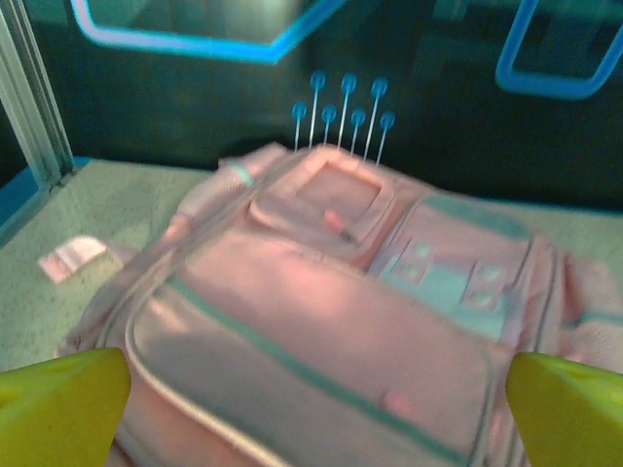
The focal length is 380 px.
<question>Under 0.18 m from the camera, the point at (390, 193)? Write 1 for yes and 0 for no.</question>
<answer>0</answer>
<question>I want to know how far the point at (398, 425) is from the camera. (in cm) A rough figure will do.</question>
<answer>Its depth is about 21 cm.</answer>
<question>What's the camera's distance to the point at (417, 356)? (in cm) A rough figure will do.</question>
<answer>Roughly 24 cm.</answer>
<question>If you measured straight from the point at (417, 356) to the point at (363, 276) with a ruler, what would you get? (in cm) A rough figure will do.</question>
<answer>Straight line: 7 cm.</answer>
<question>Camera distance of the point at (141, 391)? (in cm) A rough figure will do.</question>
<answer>Looks like 21 cm.</answer>
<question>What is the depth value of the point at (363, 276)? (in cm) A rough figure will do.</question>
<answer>I'd estimate 29 cm.</answer>
